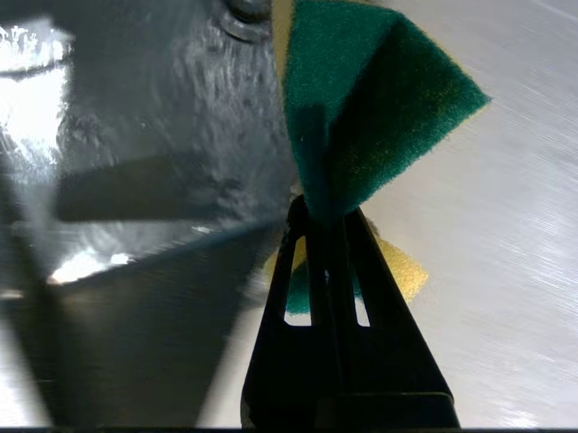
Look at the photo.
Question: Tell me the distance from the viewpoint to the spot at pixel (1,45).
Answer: 285 millimetres

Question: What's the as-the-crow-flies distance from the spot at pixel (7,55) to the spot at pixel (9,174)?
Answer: 91 millimetres

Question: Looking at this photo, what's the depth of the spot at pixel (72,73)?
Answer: 316 millimetres

